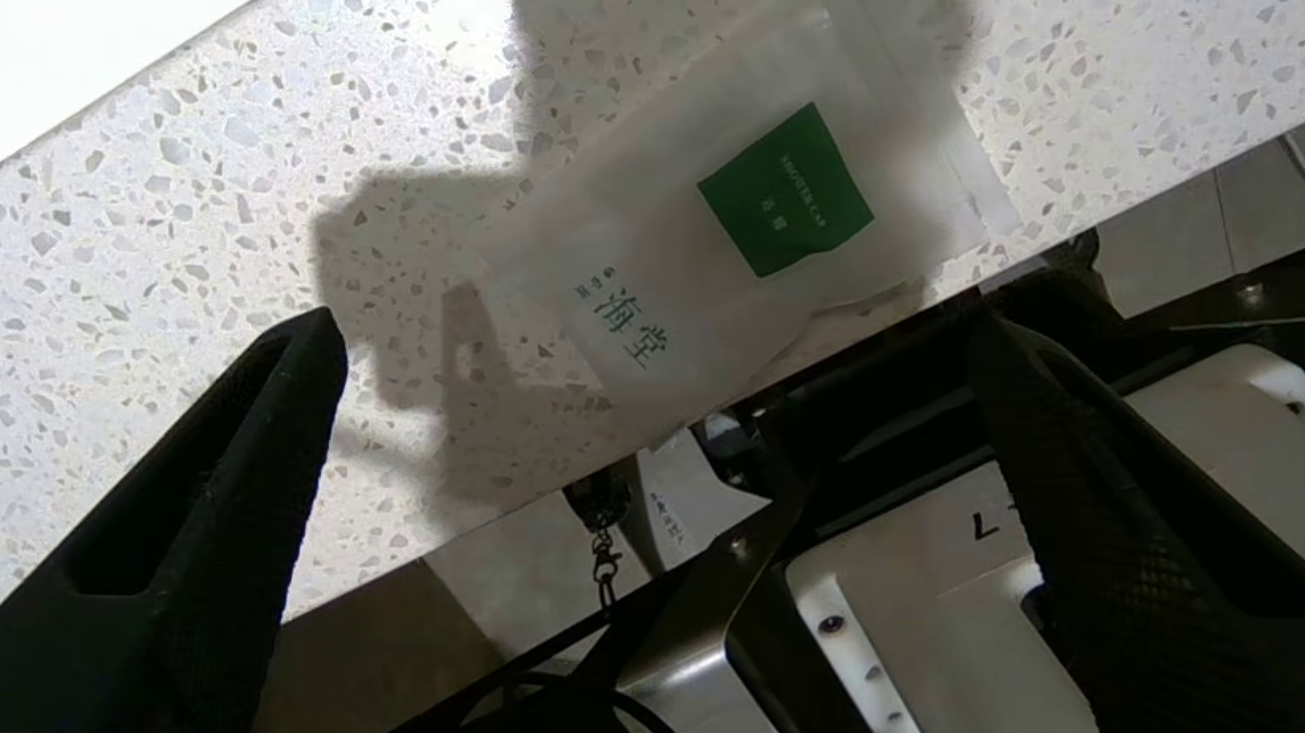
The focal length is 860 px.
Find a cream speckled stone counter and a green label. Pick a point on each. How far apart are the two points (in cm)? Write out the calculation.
Cream speckled stone counter: pixel (70, 296), depth ≈ 19.9 cm
Green label: pixel (747, 249), depth ≈ 19.4 cm
Offset in the image plane ≈ 15.7 cm
Depth offset = 19.9 - 19.4 = 0.5 cm
Distance = √(offset in the image plane² + depth offset²) = √(15.7² + 0.5²) = 15.7 cm
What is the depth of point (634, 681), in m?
0.354
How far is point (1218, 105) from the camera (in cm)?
19.0
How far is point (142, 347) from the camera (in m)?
0.206
